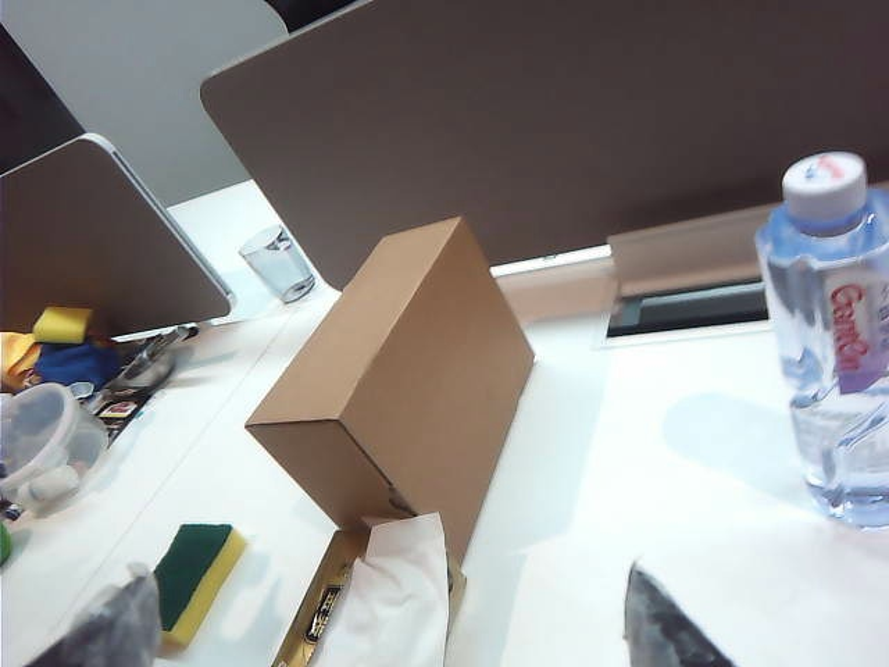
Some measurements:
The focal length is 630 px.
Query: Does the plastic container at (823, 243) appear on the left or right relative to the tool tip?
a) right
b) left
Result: a) right
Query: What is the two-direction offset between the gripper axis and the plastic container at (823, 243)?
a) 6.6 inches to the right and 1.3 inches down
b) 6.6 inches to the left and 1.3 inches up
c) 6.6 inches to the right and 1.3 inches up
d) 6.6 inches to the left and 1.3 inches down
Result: a) 6.6 inches to the right and 1.3 inches down
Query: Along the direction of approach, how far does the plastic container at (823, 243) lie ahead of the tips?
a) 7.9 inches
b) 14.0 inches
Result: a) 7.9 inches
